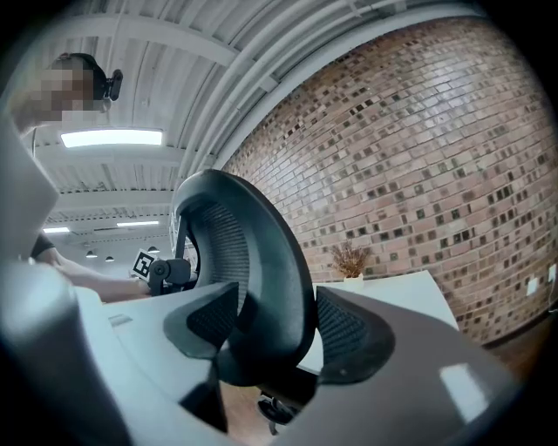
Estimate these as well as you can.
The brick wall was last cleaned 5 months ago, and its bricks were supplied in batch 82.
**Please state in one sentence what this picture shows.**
The picture shows a dark, curved, hollow object between the fingers of a gripper, in a room with a brick wall and white surfaces.

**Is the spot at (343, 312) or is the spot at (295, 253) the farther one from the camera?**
the spot at (295, 253)

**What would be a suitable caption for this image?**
A gripper's view of a dark curved object in a brick-walled room.

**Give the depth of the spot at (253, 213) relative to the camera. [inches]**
3.8 in

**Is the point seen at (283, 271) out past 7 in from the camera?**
no

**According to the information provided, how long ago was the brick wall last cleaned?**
5 months ago

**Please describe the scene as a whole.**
A wide-angle view from a gripper shows a dark, curved object with a textured inner surface in front of the camera. Behind it are a white table, a dried plant arrangement and a brick wall, beneath a white ceiling with bright lights. On the left, part of a person wearing a head-mounted device is visible, along with an outstretched arm near a black-and-white square marker.

